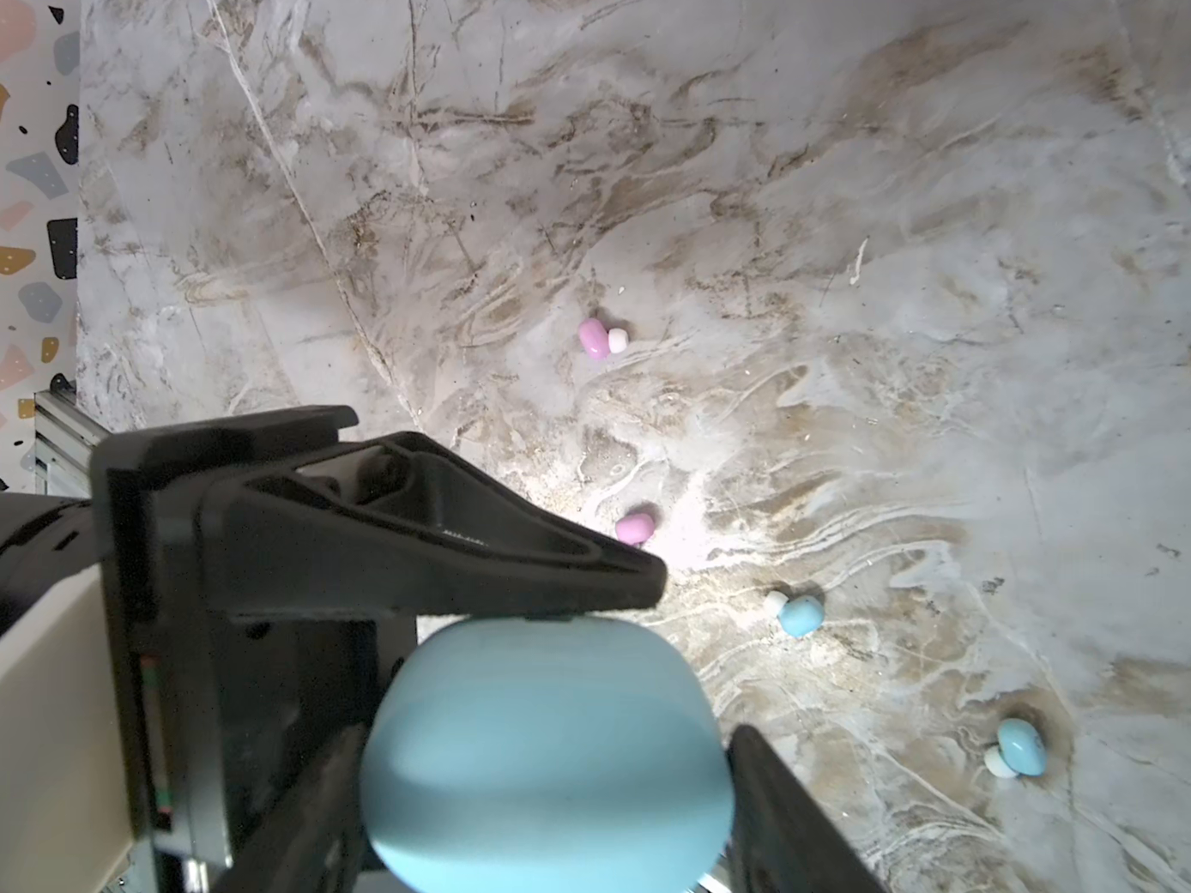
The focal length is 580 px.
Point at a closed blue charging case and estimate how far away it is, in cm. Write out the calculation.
Position in the image: (539, 819)
Opposite edges: (361, 772), (728, 764)
Size in the image = √((728 − 361)² + (772 − 764)²) = 367 px
Physical size ≈ 5.7 cm
Distance = focal length × physical size ÷ size in the image = 580 × 5.7 ÷ 367 = 9.0 cm
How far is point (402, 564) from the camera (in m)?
0.101
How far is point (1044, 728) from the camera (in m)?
0.252
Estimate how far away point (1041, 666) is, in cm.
25.0
